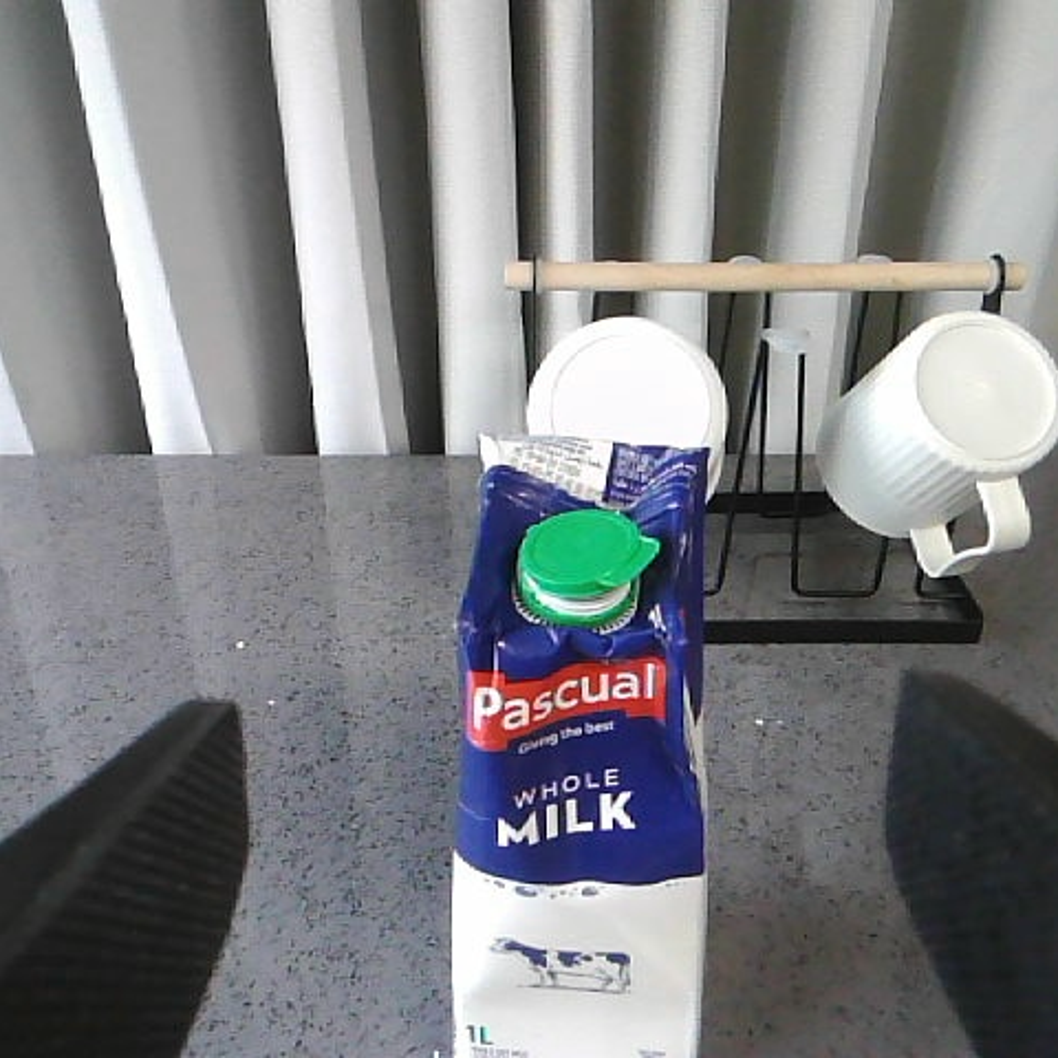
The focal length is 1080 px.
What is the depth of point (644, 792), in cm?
27.4
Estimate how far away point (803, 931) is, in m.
0.40
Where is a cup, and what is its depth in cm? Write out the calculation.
Pixel: (935, 435)
Edges: (870, 528), (1051, 362)
Size in the image = √((1051 − 870)² + (528 − 362)²) = 246 px
Real size ≈ 11.1 cm
Depth = focal length × real size ÷ size in the image = 1080 × 11.1 ÷ 246 = 48.7 cm
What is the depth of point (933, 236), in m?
0.68
